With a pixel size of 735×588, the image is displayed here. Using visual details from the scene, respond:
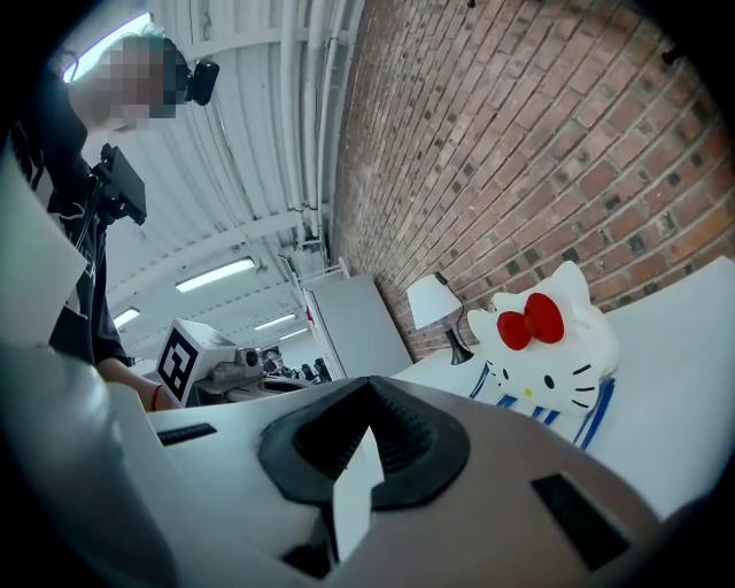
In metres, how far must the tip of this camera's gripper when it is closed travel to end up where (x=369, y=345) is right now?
1.174

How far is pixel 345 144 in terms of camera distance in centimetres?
116.3

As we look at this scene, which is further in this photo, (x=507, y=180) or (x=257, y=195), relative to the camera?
(x=257, y=195)

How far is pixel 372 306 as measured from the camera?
4.448 ft

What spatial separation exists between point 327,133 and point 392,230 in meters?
1.092

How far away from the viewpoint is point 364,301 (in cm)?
135.3

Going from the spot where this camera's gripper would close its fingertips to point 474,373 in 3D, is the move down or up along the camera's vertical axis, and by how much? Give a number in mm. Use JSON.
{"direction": "down", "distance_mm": 204}

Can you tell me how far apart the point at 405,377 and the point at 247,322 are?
505.3 cm

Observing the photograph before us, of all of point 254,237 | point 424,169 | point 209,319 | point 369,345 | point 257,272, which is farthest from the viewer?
point 209,319

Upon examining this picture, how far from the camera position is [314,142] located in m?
1.126

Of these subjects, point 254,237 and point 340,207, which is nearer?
point 340,207

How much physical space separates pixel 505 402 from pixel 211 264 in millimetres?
3443

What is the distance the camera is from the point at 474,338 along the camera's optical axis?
71.9cm

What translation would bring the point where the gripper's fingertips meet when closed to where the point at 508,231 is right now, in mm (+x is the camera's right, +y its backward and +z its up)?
(452, -343, 247)

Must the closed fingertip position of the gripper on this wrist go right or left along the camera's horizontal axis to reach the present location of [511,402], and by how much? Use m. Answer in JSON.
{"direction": "right", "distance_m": 0.285}

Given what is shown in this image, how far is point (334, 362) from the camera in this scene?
113.7cm

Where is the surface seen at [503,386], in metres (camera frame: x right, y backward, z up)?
(0.272, -0.272, -0.191)

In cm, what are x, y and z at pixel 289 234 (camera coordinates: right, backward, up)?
(-125.4, -254.2, 90.9)

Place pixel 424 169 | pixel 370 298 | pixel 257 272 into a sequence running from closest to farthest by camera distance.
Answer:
pixel 424 169
pixel 370 298
pixel 257 272

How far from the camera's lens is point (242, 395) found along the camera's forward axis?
0.389 ft

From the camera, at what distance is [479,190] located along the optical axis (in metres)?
0.482

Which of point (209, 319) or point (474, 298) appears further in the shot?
point (209, 319)

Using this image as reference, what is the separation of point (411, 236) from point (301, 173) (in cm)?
128.1

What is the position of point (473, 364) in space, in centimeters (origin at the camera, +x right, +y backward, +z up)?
(37.2, -53.4, -25.8)

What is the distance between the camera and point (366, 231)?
1.380 m

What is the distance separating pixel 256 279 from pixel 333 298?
2757mm

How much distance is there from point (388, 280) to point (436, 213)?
71.0 centimetres
